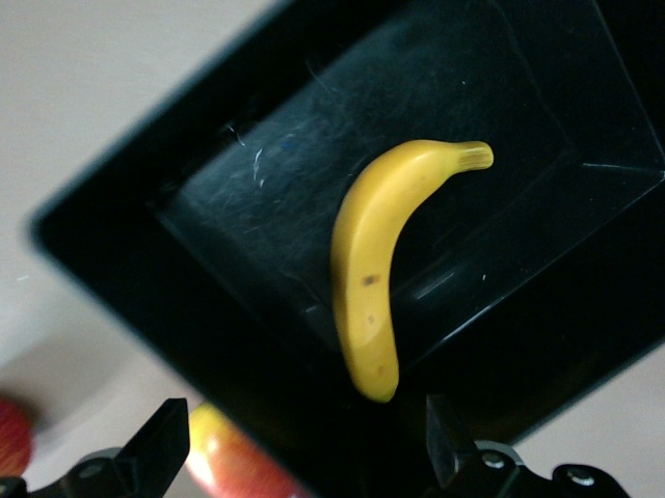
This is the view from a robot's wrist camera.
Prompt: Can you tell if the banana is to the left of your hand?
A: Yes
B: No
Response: B

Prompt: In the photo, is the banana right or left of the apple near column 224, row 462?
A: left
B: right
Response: B

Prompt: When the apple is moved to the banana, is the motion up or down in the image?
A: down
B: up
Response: B

